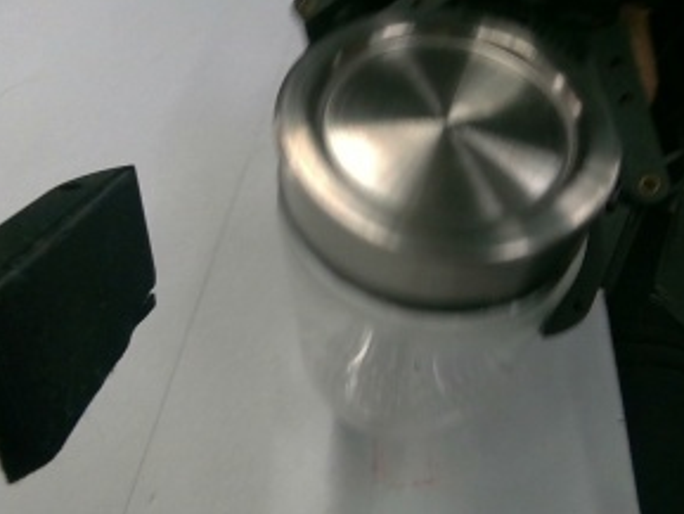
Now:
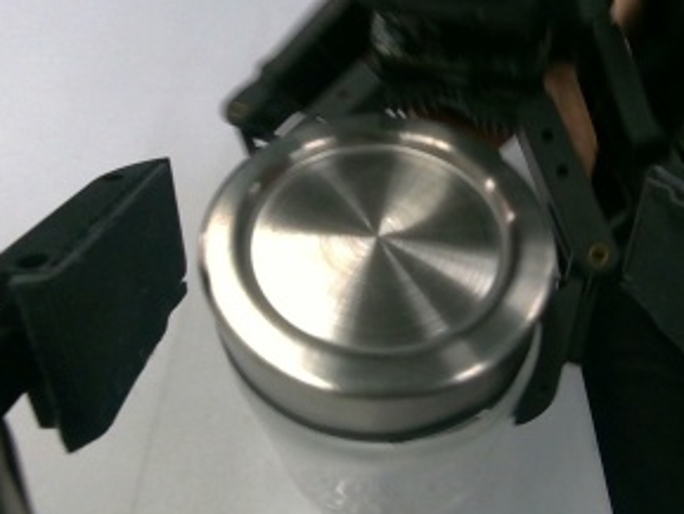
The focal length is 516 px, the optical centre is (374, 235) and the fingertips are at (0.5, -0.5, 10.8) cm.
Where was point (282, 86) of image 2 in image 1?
out of view
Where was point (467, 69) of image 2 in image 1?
out of view
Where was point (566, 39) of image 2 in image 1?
out of view
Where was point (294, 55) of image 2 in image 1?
out of view
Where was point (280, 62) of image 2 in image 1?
out of view
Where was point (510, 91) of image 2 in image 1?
[585, 15]
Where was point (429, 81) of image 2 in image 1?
out of view
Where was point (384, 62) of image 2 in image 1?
out of view
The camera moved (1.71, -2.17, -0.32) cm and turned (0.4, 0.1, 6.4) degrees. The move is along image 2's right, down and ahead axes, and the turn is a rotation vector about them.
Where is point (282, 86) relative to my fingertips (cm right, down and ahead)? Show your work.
In image 1: out of view, so can't triangulate
Estimated depth ≈ 14.9 cm
Right of the camera = (x - centre x) * depth / focal length = (282 - 374) * 14.9 / 516 = -2.7 cm
Down from the camera = (y - centre y) * depth / focal length = (86 - 235) * 14.9 / 516 = -4.3 cm
From the fingertips = (right, down, depth) - fingertips = (-2.7, -4.3, 14.9) - (0.5, -0.5, 10.8) = (-3.2, -3.8, 4.1) cm
Is that point where the fingertips would close? no
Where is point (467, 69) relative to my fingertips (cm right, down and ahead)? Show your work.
In image 1: out of view, so can't triangulate
Estimated depth ≈ 13.4 cm
Right of the camera = (x - centre x) * depth / focal length = (467 - 374) * 13.4 / 516 = 2.4 cm
Down from the camera = (y - centre y) * depth / focal length = (69 - 235) * 13.4 / 516 = -4.3 cm
From the fingertips = (right, down, depth) - fingertips = (2.4, -4.3, 13.4) - (0.5, -0.5, 10.8) = (1.9, -3.8, 2.6) cm
Is that point where the fingertips would close? no
